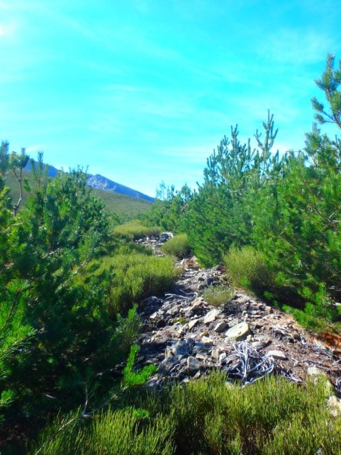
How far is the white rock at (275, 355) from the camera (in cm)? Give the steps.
Edge pixels: (266, 353), (286, 356)
True span ≈ 20.9 cm
Span in the image = √((286 - 266)² + (356 - 353)²) = 20 px
Focal length ≈ 320 px
Depth = focal length · true span / span in the image = 320 · 20.9 / 20 = 334.4 cm
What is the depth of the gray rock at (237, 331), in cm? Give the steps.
Edge pixels: (225, 337), (249, 327)
True span ≈ 31.7 cm
Span in the image = √((249 - 225)² + (337 - 327)²) = 26 px
Depth = focal length · true span / span in the image = 320 · 31.7 / 26 = 390.2 cm
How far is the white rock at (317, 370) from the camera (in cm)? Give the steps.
Edge pixels: (306, 372), (324, 372)
True span ≈ 17.9 cm
Span in the image = 324 - 306 = 18 px
Depth = focal length · true span / span in the image = 320 · 17.9 / 18 = 318.2 cm
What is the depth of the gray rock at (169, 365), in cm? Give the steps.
Edge pixels: (158, 372), (176, 356)
True span ≈ 24.9 cm
Span in the image = √((176 - 158)² + (372 - 356)²) = 24 px
Depth = focal length · true span / span in the image = 320 · 24.9 / 24 = 332.0 cm
